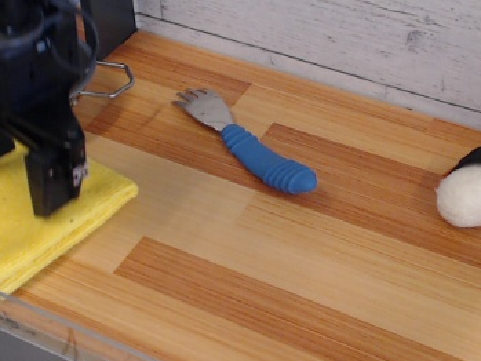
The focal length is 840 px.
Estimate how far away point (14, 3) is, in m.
0.378
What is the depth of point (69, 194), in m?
0.464
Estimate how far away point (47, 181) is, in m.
0.427
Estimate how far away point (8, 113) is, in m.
0.419
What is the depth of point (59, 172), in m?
0.431
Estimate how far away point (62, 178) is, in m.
0.436
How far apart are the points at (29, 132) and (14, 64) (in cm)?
4.6
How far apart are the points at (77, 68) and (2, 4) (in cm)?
6.7
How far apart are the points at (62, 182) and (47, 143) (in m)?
0.036
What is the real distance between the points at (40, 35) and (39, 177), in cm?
7.2
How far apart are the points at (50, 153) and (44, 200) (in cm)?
3.1
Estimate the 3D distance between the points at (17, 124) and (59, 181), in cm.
3.8
